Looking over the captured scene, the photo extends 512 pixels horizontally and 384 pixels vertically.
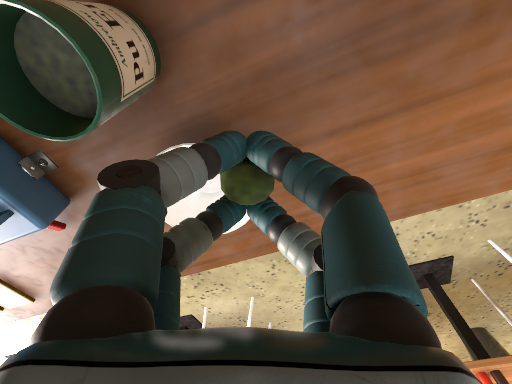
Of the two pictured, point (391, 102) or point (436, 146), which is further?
point (436, 146)

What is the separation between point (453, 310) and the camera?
171.9 centimetres

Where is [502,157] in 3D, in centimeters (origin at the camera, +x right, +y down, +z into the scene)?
(32.4, -4.5, 31.7)

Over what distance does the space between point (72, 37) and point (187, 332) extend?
0.171 m

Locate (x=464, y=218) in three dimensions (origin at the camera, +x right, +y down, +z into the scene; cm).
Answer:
(141.1, 17.9, 163.2)

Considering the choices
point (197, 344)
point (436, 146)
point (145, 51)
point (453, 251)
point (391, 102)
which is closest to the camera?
point (197, 344)

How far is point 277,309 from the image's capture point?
7.556 ft

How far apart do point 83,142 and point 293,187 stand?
0.314m

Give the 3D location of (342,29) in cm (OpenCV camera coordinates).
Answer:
(8.3, -15.7, 23.3)

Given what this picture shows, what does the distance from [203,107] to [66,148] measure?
185mm

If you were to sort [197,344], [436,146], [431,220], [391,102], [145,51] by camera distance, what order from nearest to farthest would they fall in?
[197,344] < [145,51] < [391,102] < [436,146] < [431,220]

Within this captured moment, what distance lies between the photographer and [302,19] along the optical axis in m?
0.228

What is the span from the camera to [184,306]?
2254 mm

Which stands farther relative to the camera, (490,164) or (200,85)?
(490,164)

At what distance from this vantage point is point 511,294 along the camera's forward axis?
2190mm

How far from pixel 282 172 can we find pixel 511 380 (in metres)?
2.141

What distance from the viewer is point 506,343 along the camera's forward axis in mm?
2801

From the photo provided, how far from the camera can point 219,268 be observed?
1.924 metres

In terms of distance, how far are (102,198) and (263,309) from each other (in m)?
2.503

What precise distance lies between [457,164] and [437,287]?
6.782 feet

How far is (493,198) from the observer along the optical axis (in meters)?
1.533

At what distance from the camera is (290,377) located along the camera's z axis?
0.030m

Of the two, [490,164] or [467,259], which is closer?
[490,164]
